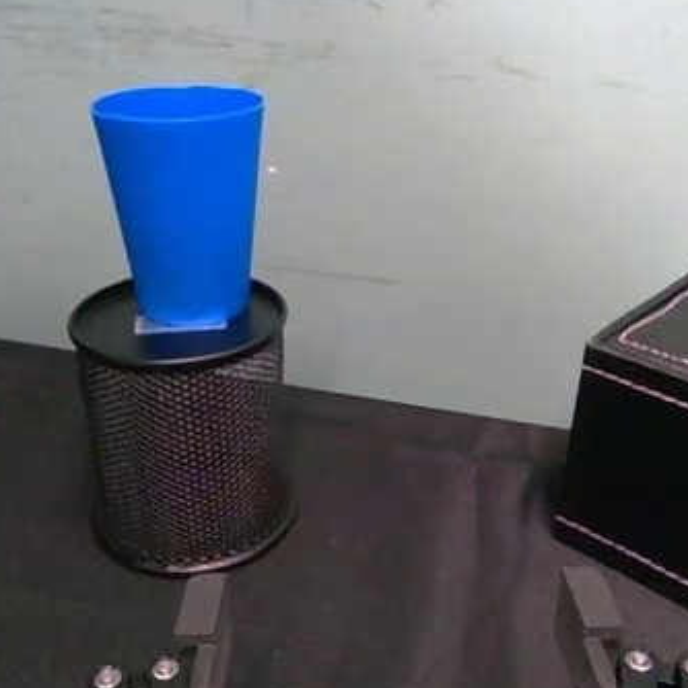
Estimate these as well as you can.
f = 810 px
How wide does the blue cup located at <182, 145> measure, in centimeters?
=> 5.0 cm.
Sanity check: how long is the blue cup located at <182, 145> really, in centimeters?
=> 9.6 cm.
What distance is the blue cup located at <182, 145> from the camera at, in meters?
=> 0.272 m.
